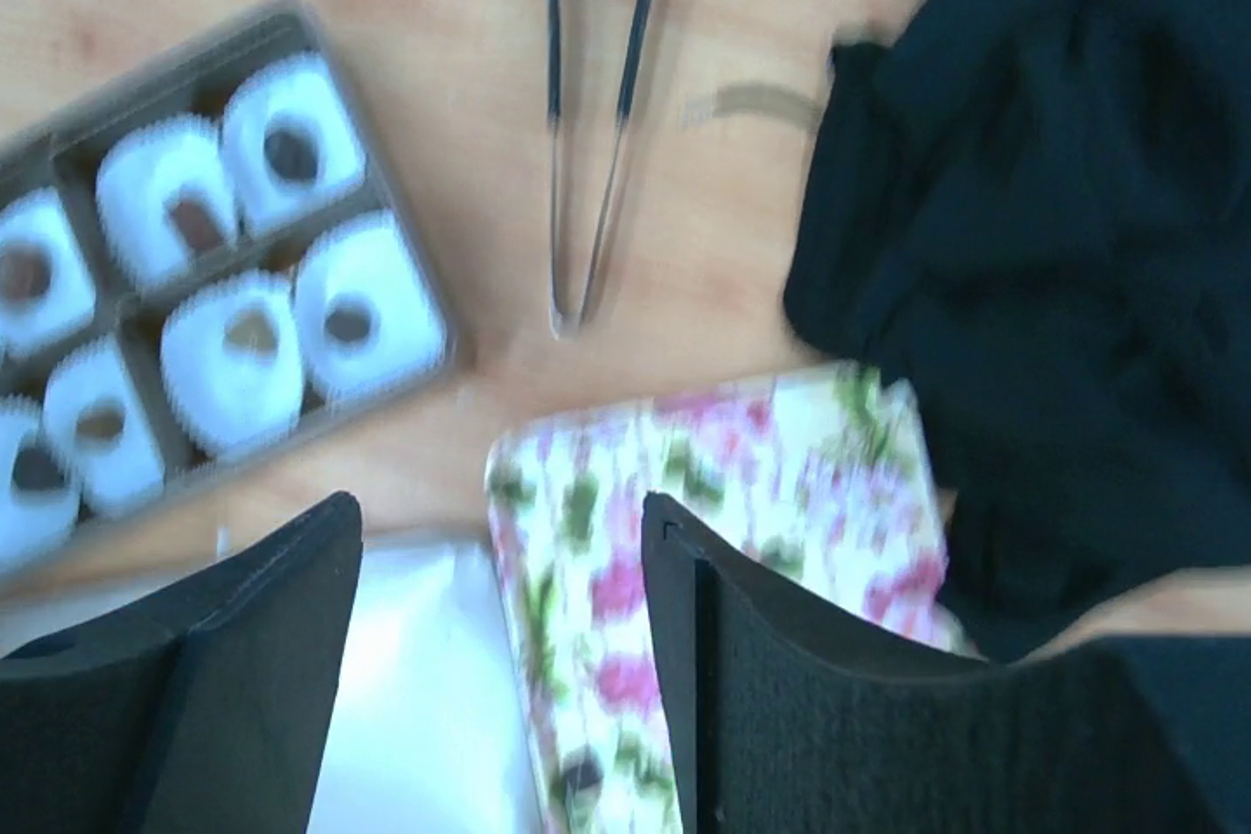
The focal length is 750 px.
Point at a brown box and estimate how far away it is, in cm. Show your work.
Pixel: (191, 79)
Edge pixels: (27, 131), (195, 489)
Apparent span = √((195 − 27)² + (489 − 131)²) = 395 px
True span ≈ 20.4 cm
Depth = focal length × true span ÷ apparent span = 750 × 20.4 ÷ 395 = 38.7 cm
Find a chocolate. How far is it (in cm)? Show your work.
Pixel: (23, 261)
Edge pixels: (21, 244), (21, 303)
Apparent span = 303 − 244 = 59 px
True span ≈ 3.3 cm
Depth = focal length × true span ÷ apparent span = 750 × 3.3 ÷ 59 = 41.9 cm
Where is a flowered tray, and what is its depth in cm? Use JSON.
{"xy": [784, 452], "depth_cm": 37.7}
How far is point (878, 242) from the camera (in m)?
0.347
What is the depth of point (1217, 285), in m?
0.303
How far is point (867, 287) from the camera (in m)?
0.317
